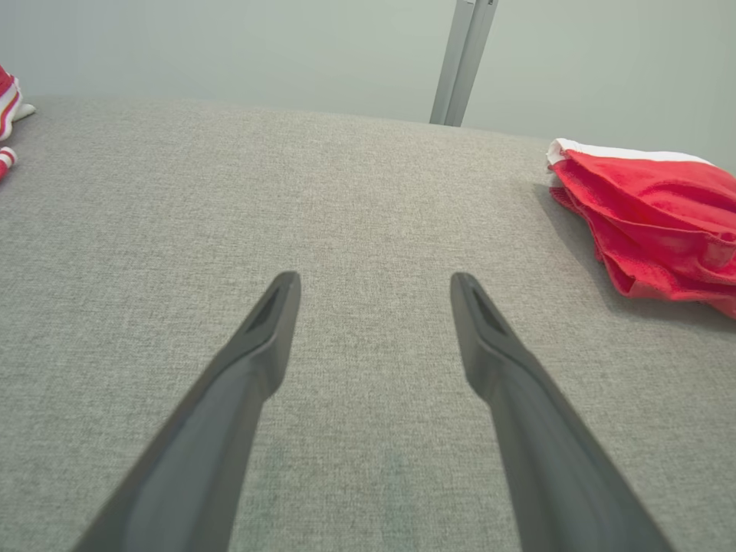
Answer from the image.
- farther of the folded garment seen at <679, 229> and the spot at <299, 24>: spot at <299, 24>
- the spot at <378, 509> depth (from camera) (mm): 142
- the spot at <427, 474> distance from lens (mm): 151
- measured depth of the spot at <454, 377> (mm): 179
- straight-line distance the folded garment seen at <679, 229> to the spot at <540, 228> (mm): 80
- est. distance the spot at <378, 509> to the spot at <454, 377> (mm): 66
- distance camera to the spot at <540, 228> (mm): 270
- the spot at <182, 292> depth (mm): 189
